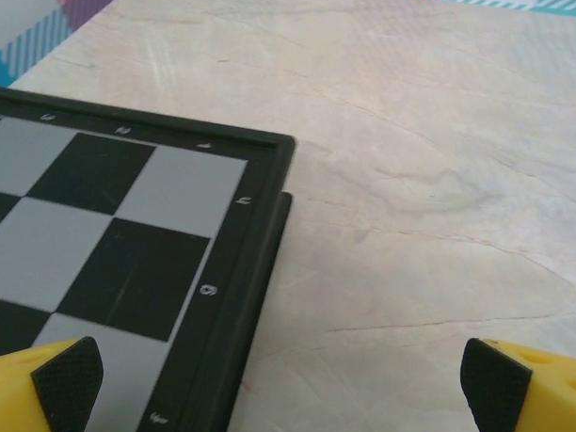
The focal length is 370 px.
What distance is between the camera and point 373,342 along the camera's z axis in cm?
15.5

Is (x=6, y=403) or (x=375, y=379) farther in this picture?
(x=375, y=379)

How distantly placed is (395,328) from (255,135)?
0.342ft

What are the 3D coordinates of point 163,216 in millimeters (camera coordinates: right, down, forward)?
(-48, 0, 140)

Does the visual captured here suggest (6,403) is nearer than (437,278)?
Yes

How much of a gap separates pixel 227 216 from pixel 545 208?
172 millimetres

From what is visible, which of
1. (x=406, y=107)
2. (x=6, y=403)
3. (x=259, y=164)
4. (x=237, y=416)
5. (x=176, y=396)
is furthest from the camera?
(x=406, y=107)

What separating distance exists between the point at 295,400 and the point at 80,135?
147 mm

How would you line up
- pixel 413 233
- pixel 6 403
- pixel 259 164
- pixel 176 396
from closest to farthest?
pixel 6 403
pixel 176 396
pixel 259 164
pixel 413 233

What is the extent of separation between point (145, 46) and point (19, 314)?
0.793ft

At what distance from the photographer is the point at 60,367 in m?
0.075

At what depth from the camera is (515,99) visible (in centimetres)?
25.8

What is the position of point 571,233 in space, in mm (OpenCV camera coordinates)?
(145, 9, 191)

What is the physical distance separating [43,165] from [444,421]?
191 mm

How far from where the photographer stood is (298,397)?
0.461ft

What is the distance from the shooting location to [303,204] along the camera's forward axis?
0.198m

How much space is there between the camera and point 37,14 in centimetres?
32.9

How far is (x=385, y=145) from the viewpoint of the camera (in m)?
0.227

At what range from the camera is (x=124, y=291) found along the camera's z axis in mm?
121

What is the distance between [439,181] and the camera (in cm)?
21.0

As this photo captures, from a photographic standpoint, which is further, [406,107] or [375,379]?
[406,107]

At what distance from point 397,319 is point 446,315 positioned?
0.022m

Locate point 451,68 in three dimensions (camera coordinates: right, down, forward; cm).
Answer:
(12.2, -11.1, 27.9)
